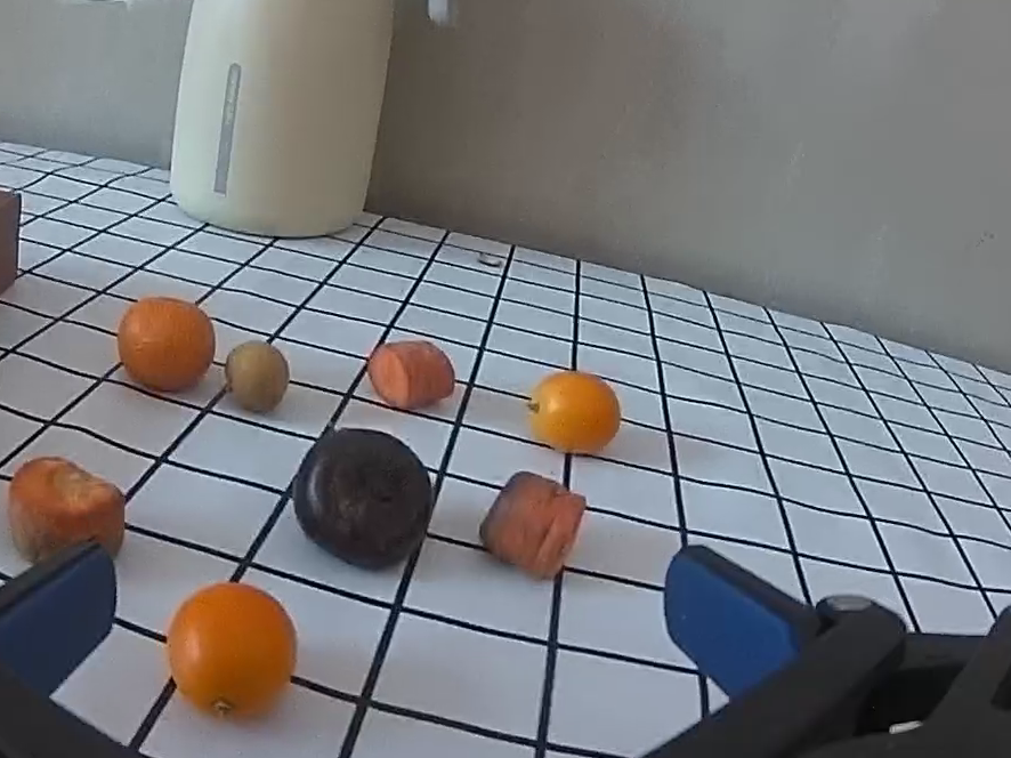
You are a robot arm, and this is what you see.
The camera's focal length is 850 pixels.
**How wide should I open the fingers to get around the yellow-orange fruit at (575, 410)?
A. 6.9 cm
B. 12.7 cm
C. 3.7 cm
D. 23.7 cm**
C.

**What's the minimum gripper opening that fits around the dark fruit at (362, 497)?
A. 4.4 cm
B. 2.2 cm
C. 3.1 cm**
A.

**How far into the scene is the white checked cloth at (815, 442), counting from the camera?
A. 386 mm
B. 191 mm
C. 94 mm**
A.

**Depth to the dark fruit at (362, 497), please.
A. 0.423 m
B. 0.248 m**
B.

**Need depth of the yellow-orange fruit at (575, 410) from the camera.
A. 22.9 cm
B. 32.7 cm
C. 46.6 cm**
B.

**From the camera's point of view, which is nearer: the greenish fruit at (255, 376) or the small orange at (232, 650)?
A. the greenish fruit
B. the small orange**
B.

